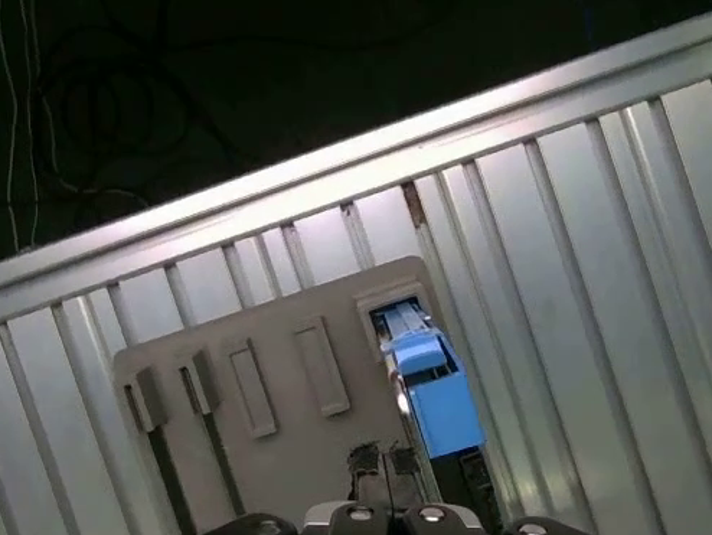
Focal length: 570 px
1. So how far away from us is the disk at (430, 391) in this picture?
approx. 0.203 metres
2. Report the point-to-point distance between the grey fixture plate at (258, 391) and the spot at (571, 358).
approx. 0.194 metres
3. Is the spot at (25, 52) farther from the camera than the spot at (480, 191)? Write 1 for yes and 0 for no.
1
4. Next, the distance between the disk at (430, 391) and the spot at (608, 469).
approx. 0.226 metres
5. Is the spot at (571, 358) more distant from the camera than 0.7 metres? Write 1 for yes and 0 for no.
0
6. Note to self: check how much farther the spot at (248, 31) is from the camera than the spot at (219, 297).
approx. 0.793 metres
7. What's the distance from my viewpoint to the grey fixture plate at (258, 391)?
approx. 0.347 metres
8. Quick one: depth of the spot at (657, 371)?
approx. 0.363 metres
